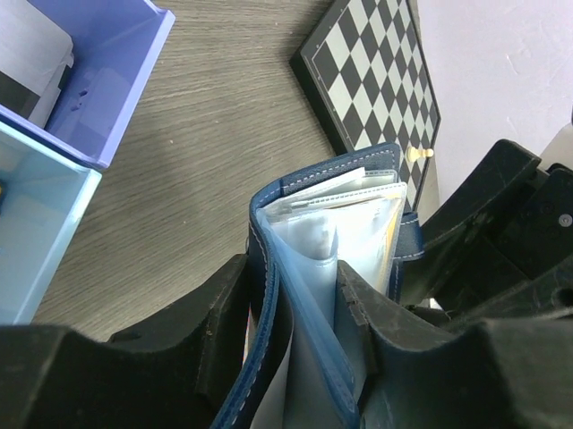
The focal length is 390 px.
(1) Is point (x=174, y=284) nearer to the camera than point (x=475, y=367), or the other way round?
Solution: Closer: point (x=475, y=367)
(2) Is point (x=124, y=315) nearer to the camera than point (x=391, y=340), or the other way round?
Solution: Closer: point (x=391, y=340)
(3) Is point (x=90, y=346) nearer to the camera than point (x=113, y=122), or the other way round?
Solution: Closer: point (x=90, y=346)
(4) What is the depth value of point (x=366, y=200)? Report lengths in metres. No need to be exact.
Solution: That's 0.15 metres.
